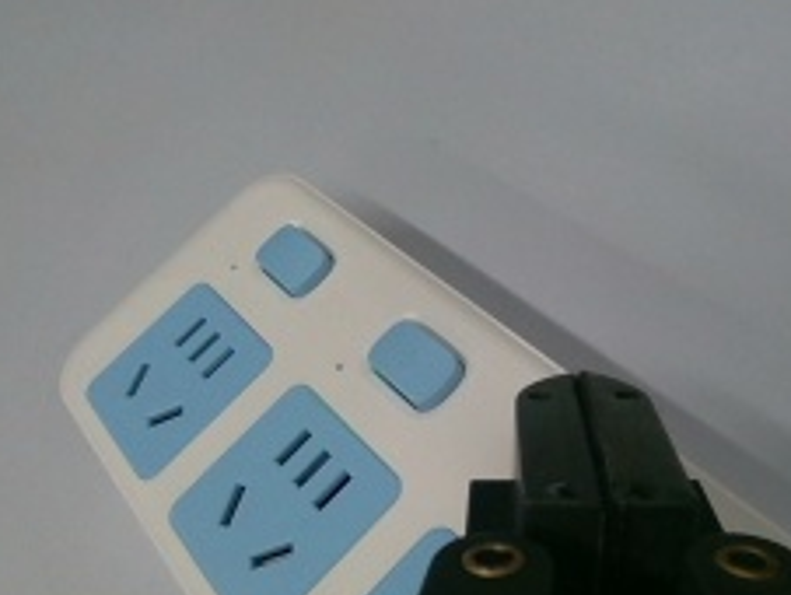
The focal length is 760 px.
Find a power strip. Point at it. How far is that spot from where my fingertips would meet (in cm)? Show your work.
Where the fingertips would meet: at (559, 425), depth ≈ 11.2 cm
Power strip: at (292, 386), depth ≈ 14.0 cm
Ahead = object depth - fingertip depth = 14.0 - 11.2 = 2.8 cm
Right of the fingertips ≈ -4.7 cm
Down from the fingertips ≈ -0.6 cm
Distance = √(ahead² + right² + down²) = √(2.8² + (-4.7)² + (-0.6)²) = 5.5 cm
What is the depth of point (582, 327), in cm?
16.3
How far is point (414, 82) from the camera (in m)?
0.220
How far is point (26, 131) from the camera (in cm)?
28.3
